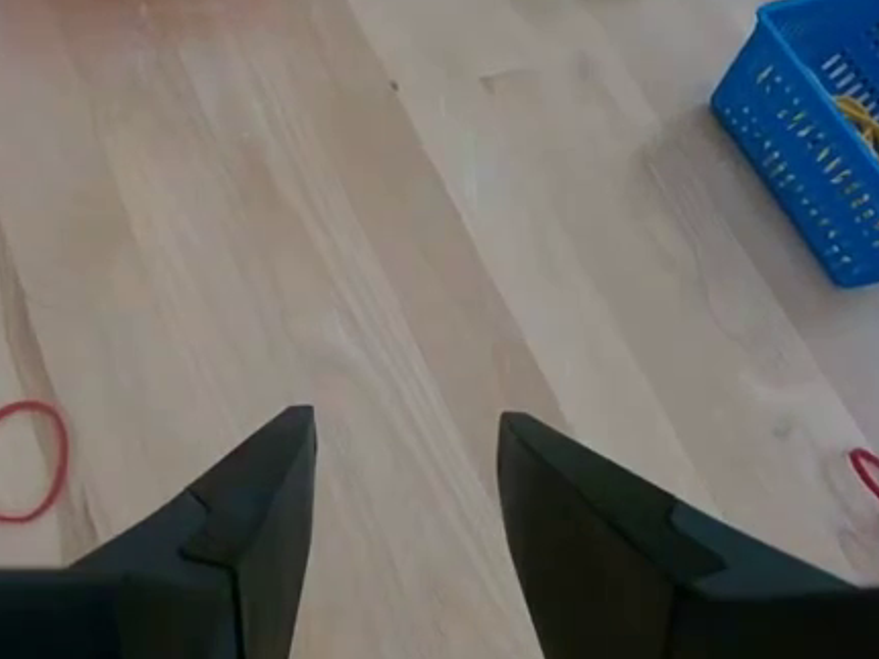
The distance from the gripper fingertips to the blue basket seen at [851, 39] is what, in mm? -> approx. 417 mm
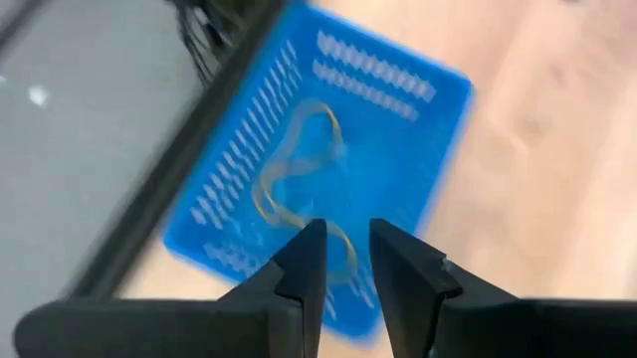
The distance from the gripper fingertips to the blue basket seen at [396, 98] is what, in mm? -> approx. 128 mm
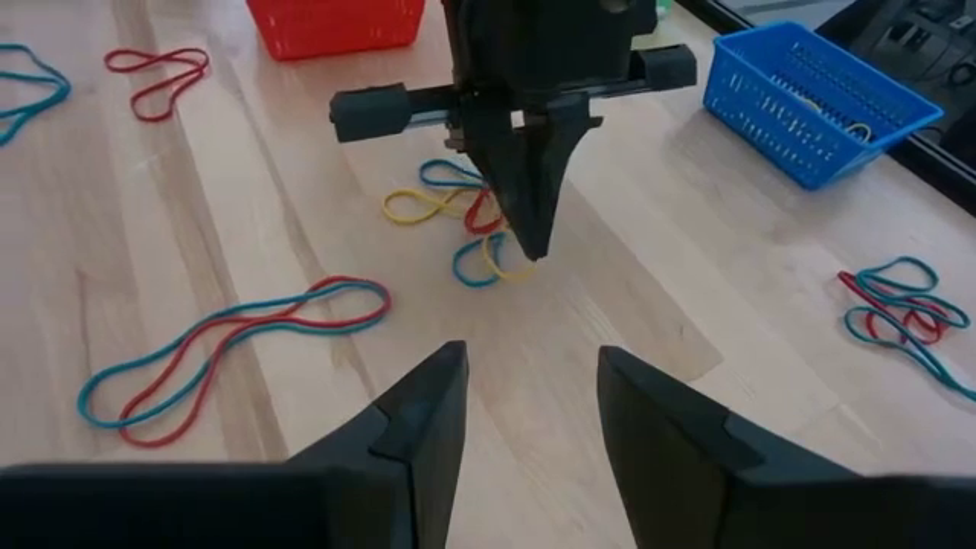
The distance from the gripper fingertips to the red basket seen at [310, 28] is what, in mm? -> approx. 387 mm
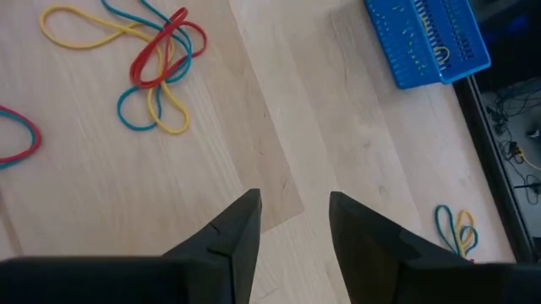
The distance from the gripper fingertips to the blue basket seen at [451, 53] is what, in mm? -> approx. 357 mm
